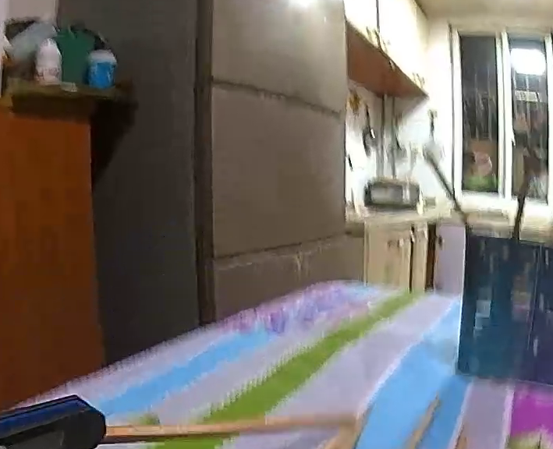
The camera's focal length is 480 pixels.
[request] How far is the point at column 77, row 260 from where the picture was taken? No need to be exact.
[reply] 92 centimetres
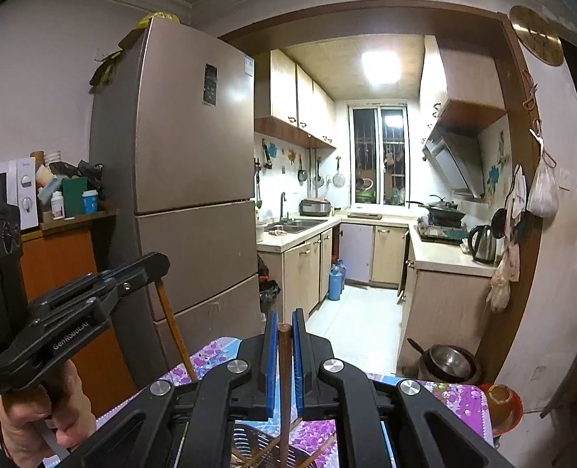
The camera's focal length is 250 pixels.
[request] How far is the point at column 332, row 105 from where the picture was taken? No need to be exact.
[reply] 282 centimetres
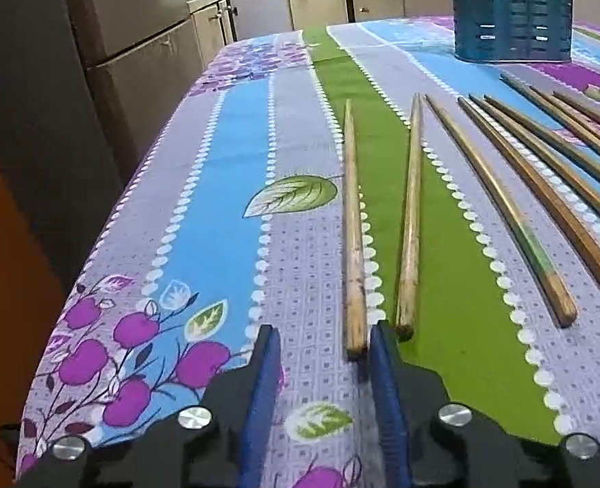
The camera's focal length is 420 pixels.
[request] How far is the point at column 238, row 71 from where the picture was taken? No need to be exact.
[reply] 48 centimetres
